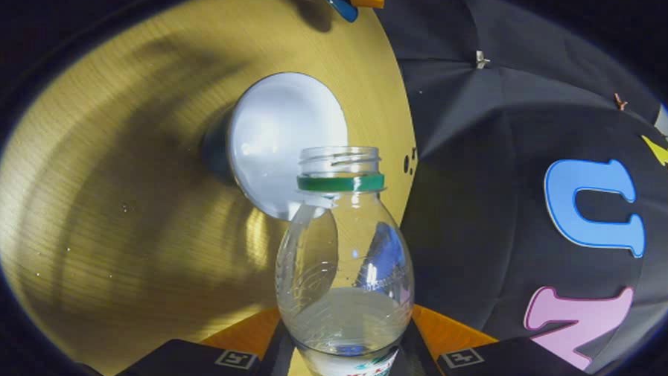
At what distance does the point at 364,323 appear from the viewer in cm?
8.6

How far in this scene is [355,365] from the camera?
0.282 ft

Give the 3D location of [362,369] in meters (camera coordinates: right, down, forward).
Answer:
(0.014, 0.099, 0.087)

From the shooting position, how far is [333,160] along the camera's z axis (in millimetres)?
91

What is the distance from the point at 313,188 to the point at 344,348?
3.11 inches

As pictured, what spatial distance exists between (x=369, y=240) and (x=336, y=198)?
22 millimetres

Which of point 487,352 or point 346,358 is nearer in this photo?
point 487,352

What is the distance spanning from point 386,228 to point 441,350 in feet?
0.211

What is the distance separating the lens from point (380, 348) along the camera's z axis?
87 millimetres

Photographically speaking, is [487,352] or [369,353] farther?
[369,353]

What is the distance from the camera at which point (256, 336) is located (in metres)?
0.088

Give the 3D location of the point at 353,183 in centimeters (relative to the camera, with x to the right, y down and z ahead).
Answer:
(0.7, -0.2, 8.9)

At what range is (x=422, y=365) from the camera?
6.7 centimetres

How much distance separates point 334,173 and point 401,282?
0.191 feet

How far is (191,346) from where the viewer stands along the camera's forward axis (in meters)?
0.066

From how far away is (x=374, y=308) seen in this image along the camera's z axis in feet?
0.287

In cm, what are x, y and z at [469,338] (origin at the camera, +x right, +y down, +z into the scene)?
(6.2, 7.3, 7.8)

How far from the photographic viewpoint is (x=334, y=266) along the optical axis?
88 mm

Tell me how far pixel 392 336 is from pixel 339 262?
0.165ft
